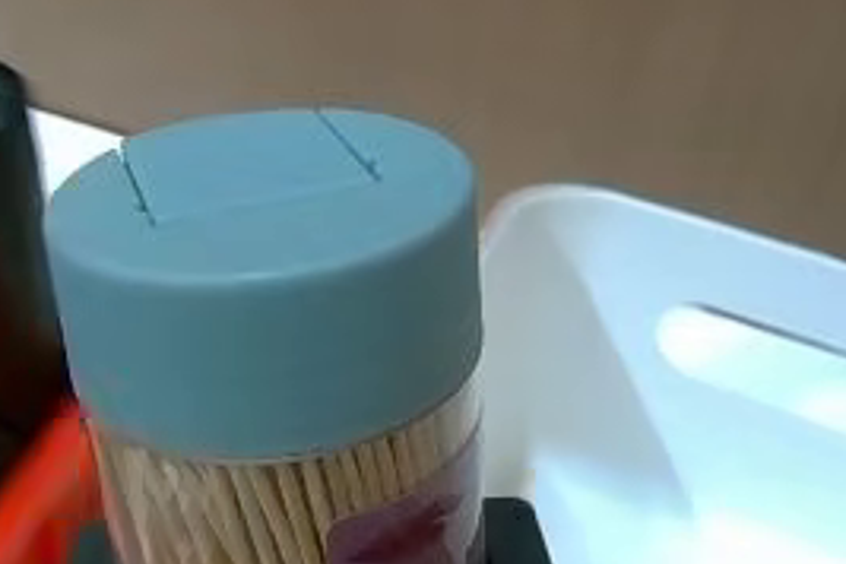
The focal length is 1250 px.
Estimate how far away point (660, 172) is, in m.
0.51
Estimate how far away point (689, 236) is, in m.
0.39
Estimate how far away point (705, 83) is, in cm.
48.6
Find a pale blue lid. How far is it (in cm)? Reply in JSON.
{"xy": [264, 274], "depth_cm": 11.3}
